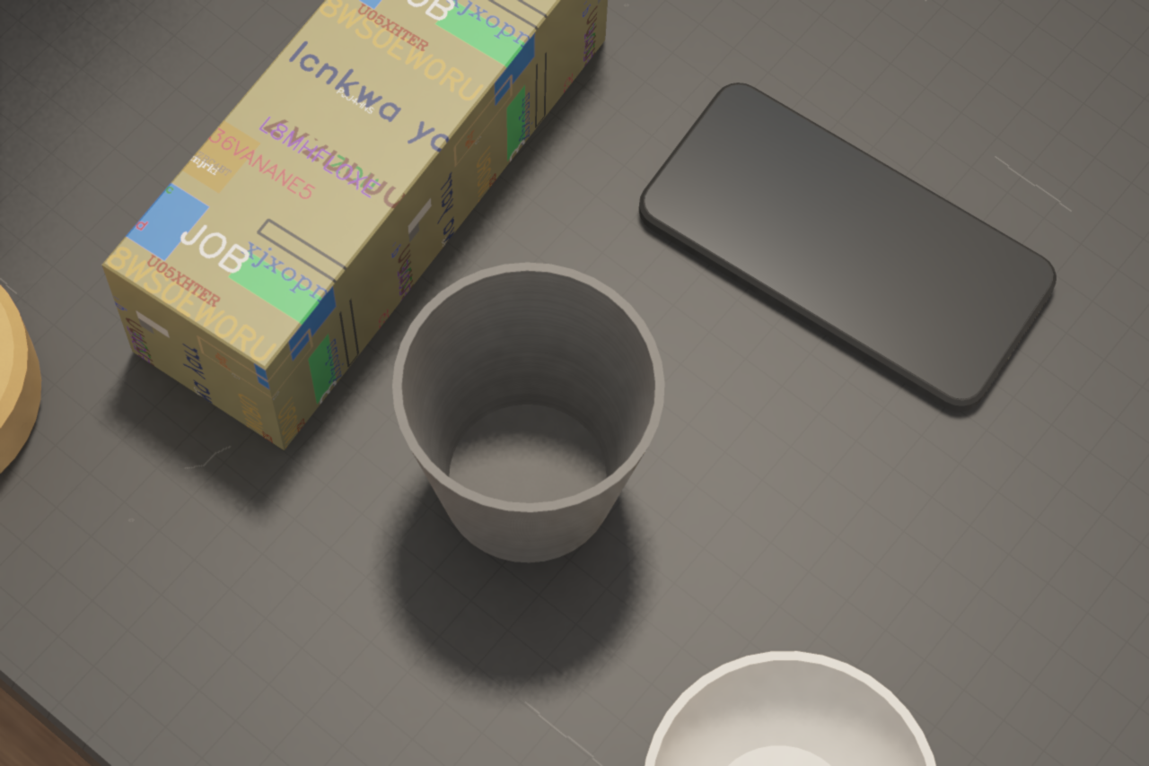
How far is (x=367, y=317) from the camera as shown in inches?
34.31

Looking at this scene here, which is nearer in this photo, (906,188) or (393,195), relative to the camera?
(393,195)

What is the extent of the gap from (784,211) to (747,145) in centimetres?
3.0

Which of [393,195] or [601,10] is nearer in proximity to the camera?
[393,195]

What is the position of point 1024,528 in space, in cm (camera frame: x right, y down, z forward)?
(15.9, 5.2, 86.6)

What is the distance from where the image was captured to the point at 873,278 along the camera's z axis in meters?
0.90

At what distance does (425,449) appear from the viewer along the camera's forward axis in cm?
81.7

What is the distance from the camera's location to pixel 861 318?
34.96 inches

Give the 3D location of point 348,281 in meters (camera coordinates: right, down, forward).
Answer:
(-0.077, -0.035, 0.831)

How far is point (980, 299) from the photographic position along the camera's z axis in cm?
89.2

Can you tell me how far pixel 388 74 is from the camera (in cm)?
85.1

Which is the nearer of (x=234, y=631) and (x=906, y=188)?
(x=234, y=631)

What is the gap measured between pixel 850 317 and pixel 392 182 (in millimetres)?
176

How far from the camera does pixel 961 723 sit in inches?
32.95

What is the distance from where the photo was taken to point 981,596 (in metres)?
0.85

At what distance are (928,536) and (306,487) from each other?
220 mm

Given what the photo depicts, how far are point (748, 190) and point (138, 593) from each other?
26.6 centimetres
